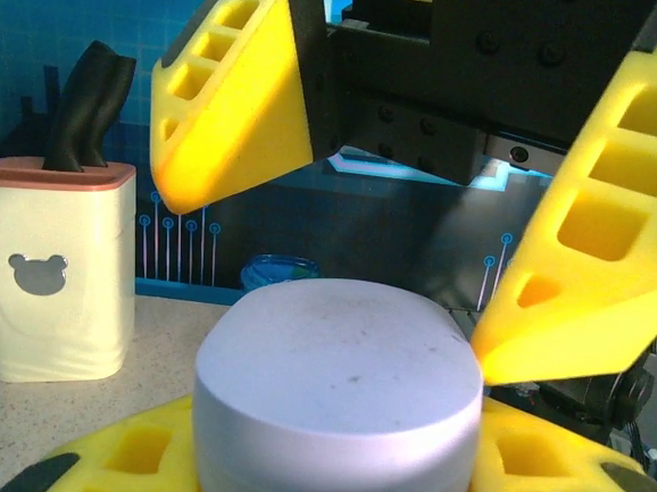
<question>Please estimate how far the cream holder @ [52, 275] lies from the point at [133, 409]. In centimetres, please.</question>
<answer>Approximately 14.4 cm.</answer>
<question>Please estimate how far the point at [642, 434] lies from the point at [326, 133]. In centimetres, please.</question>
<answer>Approximately 51.6 cm.</answer>
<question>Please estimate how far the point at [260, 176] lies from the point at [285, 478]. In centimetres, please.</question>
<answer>Approximately 10.4 cm.</answer>
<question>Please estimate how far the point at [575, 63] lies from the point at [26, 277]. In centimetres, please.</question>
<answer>Approximately 44.6 cm.</answer>
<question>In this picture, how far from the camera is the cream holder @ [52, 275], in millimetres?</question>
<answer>Close to 399 mm.</answer>
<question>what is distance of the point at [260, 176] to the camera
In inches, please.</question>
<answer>About 5.4 in.</answer>
